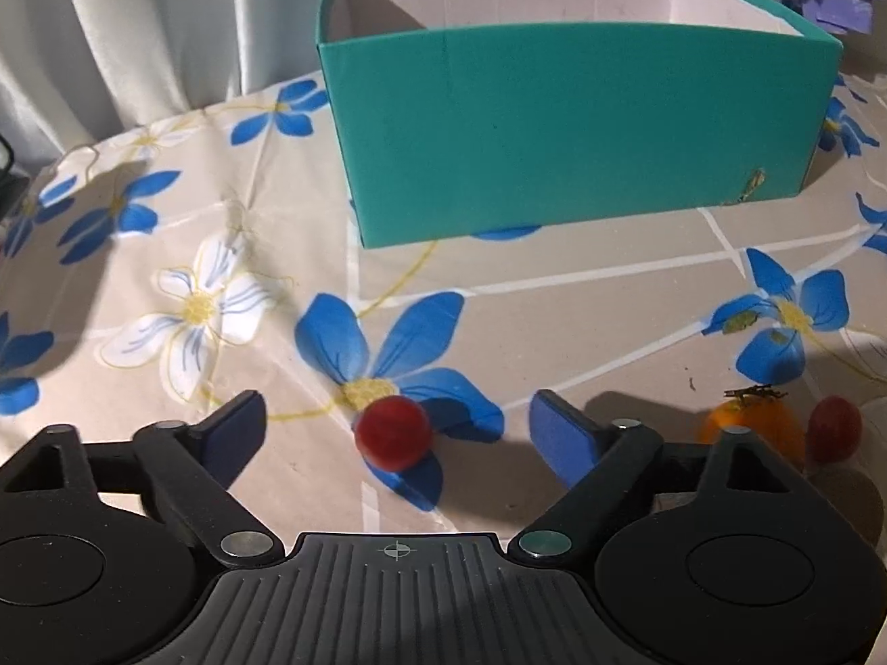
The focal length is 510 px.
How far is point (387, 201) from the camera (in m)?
0.239
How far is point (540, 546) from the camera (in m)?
0.061
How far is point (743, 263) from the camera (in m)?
0.217
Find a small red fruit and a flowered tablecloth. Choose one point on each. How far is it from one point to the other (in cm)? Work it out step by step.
Small red fruit: pixel (394, 432), depth ≈ 16.5 cm
Flowered tablecloth: pixel (597, 302), depth ≈ 21.6 cm
Difference across the image ≈ 10.0 cm
Depth difference = 21.6 - 16.5 = 5.1 cm
Total distance = sqrt(difference across the image^2 + depth difference^2) = sqrt(10.0^2 + 5.1^2) = 11.2 cm
